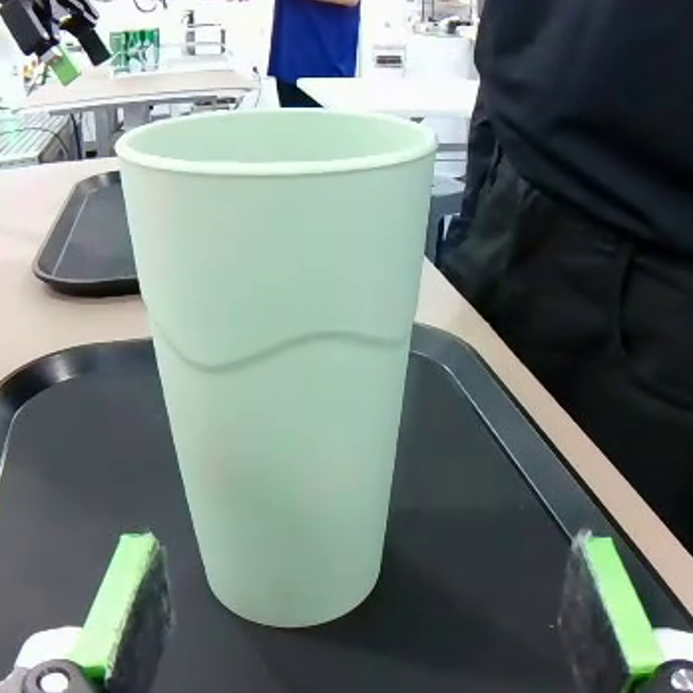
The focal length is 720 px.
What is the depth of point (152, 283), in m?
0.19
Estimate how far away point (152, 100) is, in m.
1.59
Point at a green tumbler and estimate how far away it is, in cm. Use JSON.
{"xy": [277, 222], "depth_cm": 16.3}
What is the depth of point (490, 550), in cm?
27.3
